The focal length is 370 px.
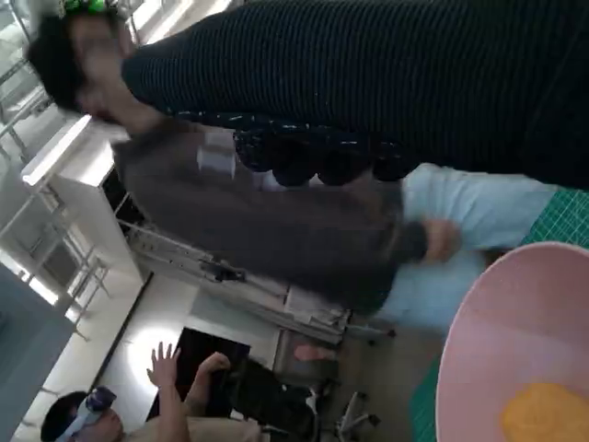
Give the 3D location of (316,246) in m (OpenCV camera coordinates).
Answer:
(0.036, 0.042, 0.583)

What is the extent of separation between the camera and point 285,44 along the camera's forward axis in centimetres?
7.1

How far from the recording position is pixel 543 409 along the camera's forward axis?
0.890 feet

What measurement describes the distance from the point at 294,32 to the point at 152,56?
0.115ft

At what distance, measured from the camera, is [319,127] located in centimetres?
7.5

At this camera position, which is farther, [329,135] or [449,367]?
[449,367]

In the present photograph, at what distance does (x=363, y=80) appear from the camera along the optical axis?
2.68 inches

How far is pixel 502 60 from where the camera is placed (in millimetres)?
60

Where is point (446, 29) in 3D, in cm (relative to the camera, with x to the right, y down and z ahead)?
(2.6, -3.3, 6.3)

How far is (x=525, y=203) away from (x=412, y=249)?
21.4cm

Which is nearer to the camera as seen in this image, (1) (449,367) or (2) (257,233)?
(1) (449,367)

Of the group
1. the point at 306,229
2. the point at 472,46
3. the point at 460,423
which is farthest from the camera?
the point at 306,229

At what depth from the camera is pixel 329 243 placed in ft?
1.914

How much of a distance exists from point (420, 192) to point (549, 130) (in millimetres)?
666

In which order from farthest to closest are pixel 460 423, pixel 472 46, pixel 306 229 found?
1. pixel 306 229
2. pixel 460 423
3. pixel 472 46

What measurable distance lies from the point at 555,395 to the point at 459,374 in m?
0.069

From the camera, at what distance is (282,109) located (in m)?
0.075

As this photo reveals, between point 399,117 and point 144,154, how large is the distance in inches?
24.05

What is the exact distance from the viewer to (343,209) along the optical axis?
0.584 metres

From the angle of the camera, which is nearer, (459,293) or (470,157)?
(470,157)

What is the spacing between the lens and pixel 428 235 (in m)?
0.620

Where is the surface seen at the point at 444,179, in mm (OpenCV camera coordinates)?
(284, -76, 697)

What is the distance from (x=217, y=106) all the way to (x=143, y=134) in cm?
60.5
